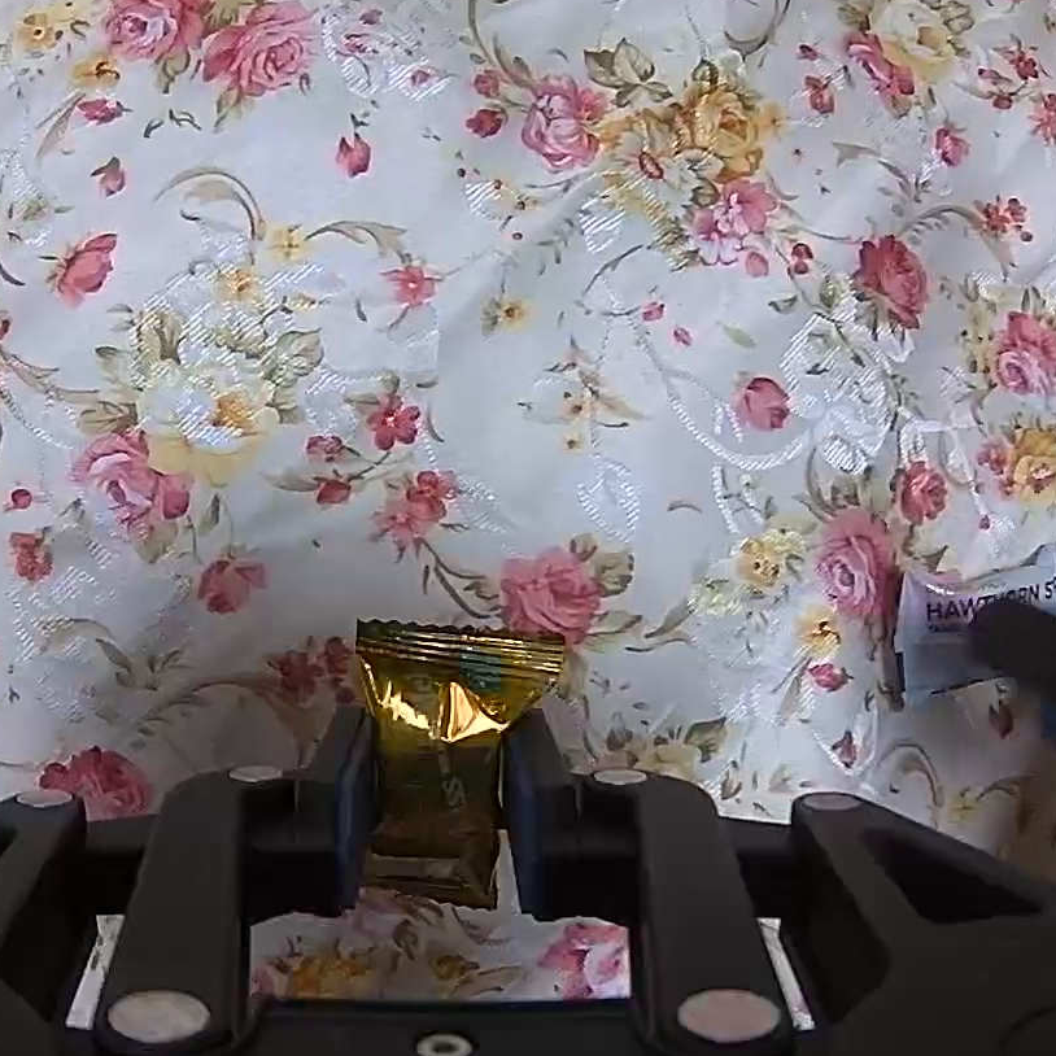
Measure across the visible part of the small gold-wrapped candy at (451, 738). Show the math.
True size: about 4.3 cm
Edges: (436, 900), (462, 627)
Apparent size = sqrt((462 - 436)^2 + (900 - 627)^2) = 274 px
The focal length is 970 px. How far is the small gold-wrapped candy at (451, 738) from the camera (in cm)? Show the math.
Distance from the camera = focal length * true size / apparent size = 970 * 4.3 / 274 = 15.2 cm
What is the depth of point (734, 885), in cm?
7.8
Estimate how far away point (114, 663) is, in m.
0.20
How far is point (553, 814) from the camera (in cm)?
10.4
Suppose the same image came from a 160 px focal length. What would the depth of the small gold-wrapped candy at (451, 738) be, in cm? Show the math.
Distance from the camera = focal length * true size / apparent size = 160 * 4.3 / 274 = 2.5 cm
